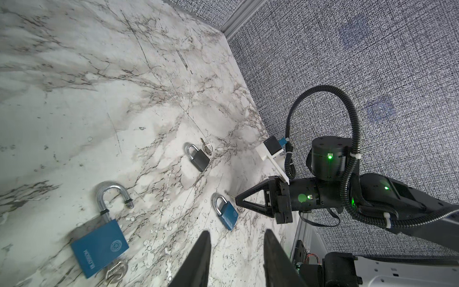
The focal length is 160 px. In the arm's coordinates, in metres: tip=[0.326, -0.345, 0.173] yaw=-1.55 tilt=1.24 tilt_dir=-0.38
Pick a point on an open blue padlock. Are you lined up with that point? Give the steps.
Open blue padlock: pixel (99, 245)
Going straight down, the gripper lands at: (235, 239)
Gap right in the picture ≈ -0.030 m
Gap up in the picture ≈ 0.003 m
Picture right, in the arm's axes = (cos(yaw), sin(yaw)) = (cos(-1.55), sin(-1.55)) = (0.021, -1.000)
Picture up, in the arm's axes = (-sin(yaw), cos(yaw)) = (1.000, 0.021)
Move = gap right × picture right + gap up × picture up = -0.030 × (0.021, -1.000) + 0.003 × (1.000, 0.021) = (0.002, 0.030) m
Target = tip + move = (0.326, -0.345) + (0.002, 0.030) = (0.328, -0.315) m
Distance to move = √(0.002² + 0.030²) = 0.030 m
Lined up (within 0.02 m)? 0.030 ≥ 0.02, so no
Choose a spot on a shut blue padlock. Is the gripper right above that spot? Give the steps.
Shut blue padlock: pixel (227, 214)
Going straight down, the gripper lands at: (235, 239)
Gap right in the picture ≈ 0.150 m (measured parallel to the ground, though from here the point appears left of the landing spot)
Gap up in the picture ≈ 0.059 m
Picture right, in the arm's axes = (cos(yaw), sin(yaw)) = (cos(-1.55), sin(-1.55)) = (0.021, -1.000)
Picture up, in the arm's axes = (-sin(yaw), cos(yaw)) = (1.000, 0.021)
Move = gap right × picture right + gap up × picture up = 0.150 × (0.021, -1.000) + 0.059 × (1.000, 0.021) = (0.062, -0.149) m
Target = tip + move = (0.326, -0.345) + (0.062, -0.149) = (0.388, -0.494) m
Distance to move = √(0.062² + (-0.149)²) = 0.161 m
Lined up (within 0.02 m)? 0.161 ≥ 0.02, so no
